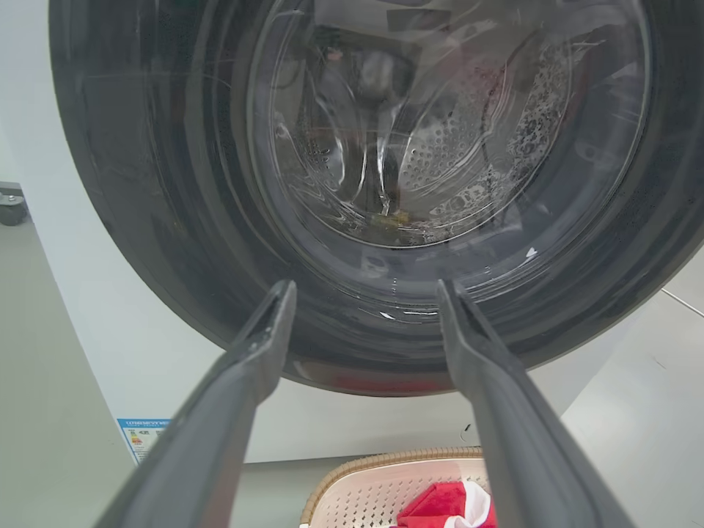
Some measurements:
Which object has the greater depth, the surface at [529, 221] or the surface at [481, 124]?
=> surface at [529, 221]
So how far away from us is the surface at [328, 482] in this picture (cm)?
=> 38.2
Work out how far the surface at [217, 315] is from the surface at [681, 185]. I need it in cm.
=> 41.7
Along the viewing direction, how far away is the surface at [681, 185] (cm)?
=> 29.2
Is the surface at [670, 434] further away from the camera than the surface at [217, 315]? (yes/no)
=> Yes
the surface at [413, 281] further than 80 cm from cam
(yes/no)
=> No
